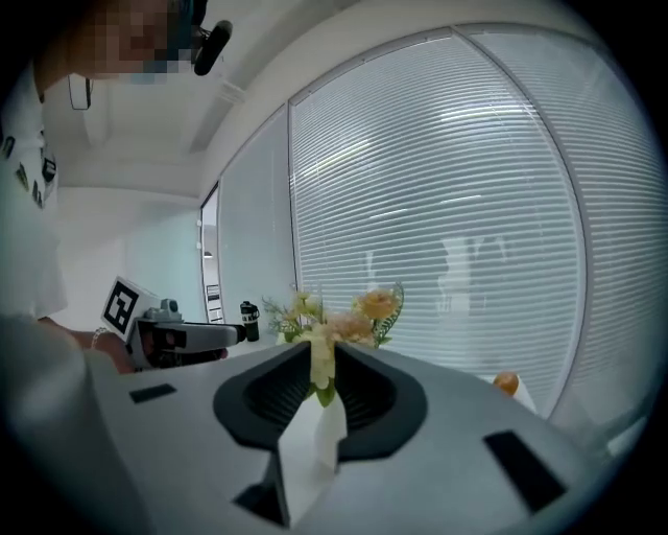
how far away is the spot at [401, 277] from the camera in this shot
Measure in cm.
Estimated at 48.2 cm.
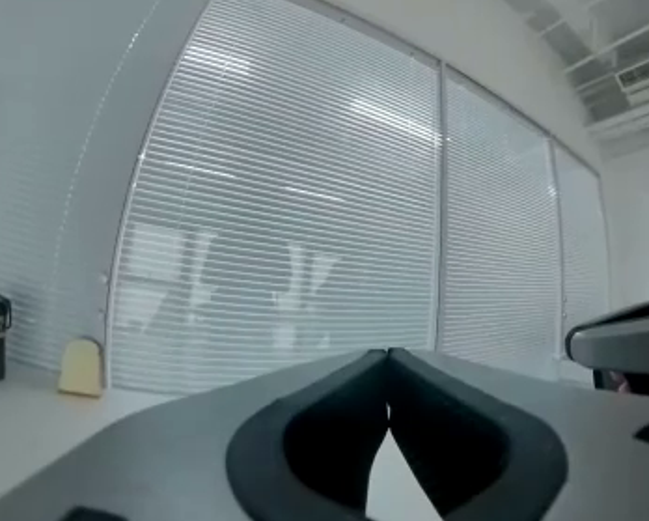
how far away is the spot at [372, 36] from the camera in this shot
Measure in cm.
Estimated at 100.5 cm.
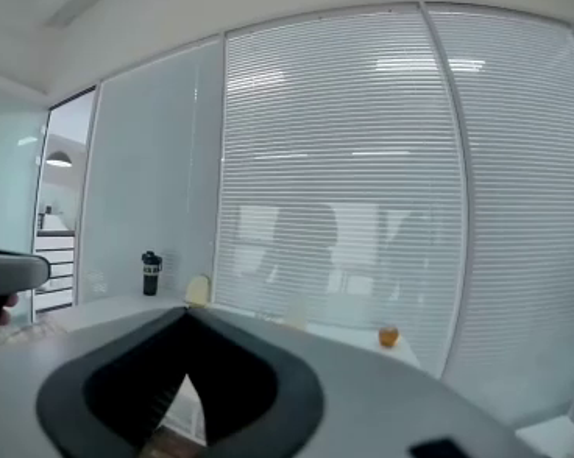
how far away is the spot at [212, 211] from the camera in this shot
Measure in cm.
Estimated at 109.9 cm.
